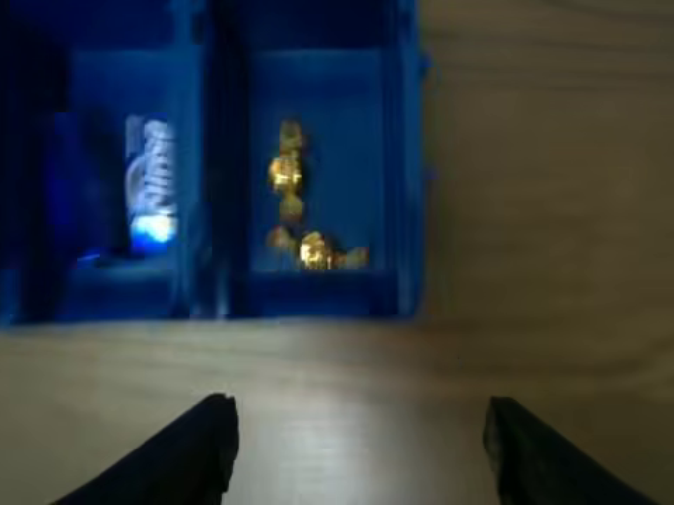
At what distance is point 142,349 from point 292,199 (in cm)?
11.2

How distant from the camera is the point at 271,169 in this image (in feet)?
0.80

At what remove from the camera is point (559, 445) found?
2.67 inches

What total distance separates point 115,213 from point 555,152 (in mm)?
237

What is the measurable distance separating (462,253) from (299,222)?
0.291 ft

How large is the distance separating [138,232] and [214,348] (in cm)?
7.2

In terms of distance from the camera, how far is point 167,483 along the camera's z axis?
6.7 cm

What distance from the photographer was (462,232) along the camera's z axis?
0.790 ft

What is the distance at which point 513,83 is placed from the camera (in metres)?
0.24

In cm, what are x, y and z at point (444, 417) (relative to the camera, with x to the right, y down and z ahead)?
(5.8, 8.8, 24.0)

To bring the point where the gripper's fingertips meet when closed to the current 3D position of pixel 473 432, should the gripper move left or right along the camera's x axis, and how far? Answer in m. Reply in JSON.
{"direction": "right", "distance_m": 0.066}

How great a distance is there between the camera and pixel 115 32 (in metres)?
0.24

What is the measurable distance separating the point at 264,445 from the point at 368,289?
10.0 centimetres

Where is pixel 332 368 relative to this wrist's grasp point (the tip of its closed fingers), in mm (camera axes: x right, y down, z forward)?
(-10, 32, 148)

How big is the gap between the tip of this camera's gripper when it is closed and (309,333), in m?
0.15

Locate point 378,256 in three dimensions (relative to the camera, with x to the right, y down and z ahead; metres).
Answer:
(0.023, 0.002, 0.247)

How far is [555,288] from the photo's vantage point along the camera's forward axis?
0.784ft

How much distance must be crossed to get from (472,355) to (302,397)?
0.306 feet

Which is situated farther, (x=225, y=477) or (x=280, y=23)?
(x=280, y=23)

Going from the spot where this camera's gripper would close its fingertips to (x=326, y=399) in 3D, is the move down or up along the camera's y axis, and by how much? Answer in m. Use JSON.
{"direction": "down", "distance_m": 0.048}

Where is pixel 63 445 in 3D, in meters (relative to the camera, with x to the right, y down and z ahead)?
(-0.142, 0.101, 0.247)

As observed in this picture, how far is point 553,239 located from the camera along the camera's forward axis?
0.24m

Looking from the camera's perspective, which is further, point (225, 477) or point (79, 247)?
point (79, 247)

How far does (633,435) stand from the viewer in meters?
0.24
